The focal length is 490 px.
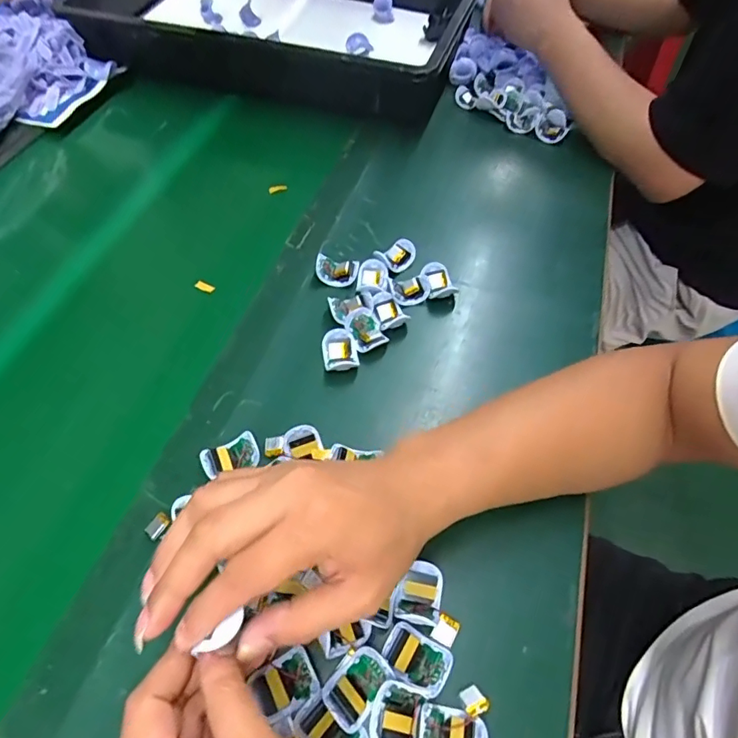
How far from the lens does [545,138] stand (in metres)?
0.652

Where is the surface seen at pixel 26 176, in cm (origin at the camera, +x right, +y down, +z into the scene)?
(-46.5, -26.2, 66.7)

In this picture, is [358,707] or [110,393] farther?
[110,393]

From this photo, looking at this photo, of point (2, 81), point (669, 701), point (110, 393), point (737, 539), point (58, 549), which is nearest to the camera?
point (669, 701)

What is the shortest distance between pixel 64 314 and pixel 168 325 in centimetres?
17.1

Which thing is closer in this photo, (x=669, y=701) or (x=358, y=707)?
(x=358, y=707)

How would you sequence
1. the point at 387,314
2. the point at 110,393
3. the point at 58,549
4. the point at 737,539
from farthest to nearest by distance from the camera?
the point at 737,539, the point at 110,393, the point at 58,549, the point at 387,314

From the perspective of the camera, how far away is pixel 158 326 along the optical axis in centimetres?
91.3

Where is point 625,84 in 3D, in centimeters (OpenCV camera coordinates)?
(30.0, -33.3, 57.4)

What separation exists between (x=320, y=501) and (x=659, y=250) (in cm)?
72.5

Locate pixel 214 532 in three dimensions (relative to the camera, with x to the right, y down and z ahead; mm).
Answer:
(-75, 79, 238)

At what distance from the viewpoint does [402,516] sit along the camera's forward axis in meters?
0.263

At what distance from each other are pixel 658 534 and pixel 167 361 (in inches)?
46.65

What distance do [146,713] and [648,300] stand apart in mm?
812

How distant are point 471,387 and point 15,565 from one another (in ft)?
2.626

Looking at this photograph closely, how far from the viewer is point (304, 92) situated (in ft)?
2.183

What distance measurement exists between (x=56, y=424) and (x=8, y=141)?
473 millimetres

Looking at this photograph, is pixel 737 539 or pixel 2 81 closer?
pixel 2 81

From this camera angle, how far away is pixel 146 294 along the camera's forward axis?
0.887m

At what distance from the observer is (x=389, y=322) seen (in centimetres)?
46.3

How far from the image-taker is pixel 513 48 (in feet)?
2.282

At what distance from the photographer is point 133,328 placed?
90.6cm

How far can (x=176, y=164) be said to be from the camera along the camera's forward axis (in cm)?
78.1
